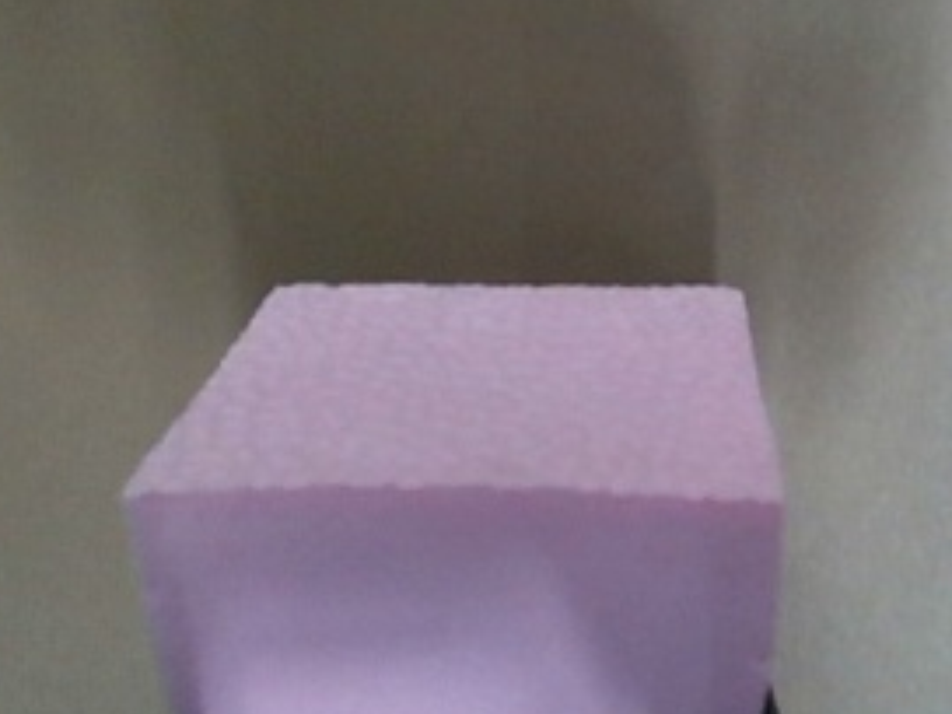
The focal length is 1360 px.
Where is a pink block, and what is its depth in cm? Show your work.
Position in the image: (460, 530)
Edges: (162, 666), (768, 666)
Size in pixels = 768 - 162 = 606 px
Real size ≈ 5.7 cm
Depth = focal length × real size / size in pixels = 1360 × 5.7 / 606 = 12.8 cm
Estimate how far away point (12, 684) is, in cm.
23.2
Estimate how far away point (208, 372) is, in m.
0.209
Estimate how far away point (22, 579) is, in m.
0.226
